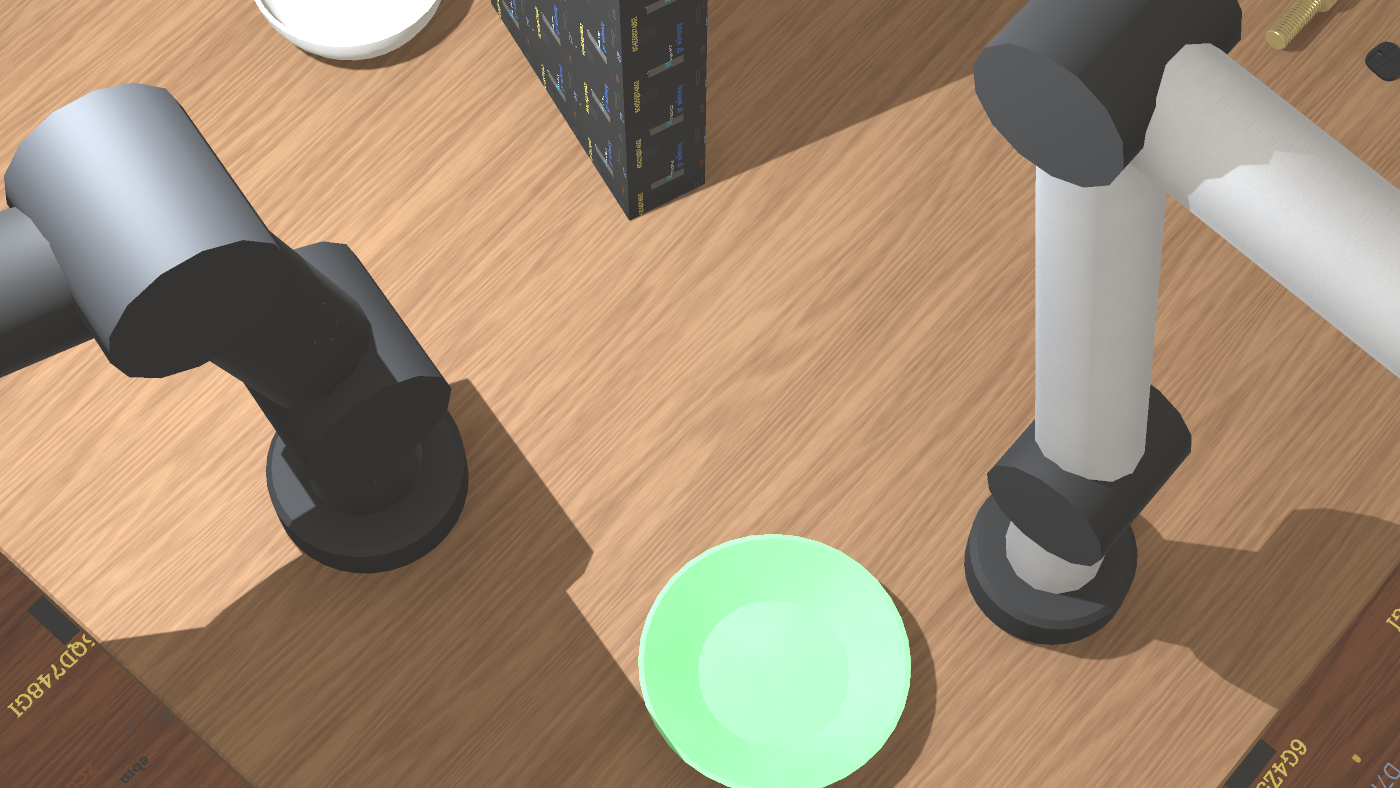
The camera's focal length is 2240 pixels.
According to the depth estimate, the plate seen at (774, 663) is 1.29 metres from the camera.
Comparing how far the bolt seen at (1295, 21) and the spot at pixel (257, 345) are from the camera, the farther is the bolt seen at (1295, 21).
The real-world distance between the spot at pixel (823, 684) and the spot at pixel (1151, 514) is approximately 0.23 metres.
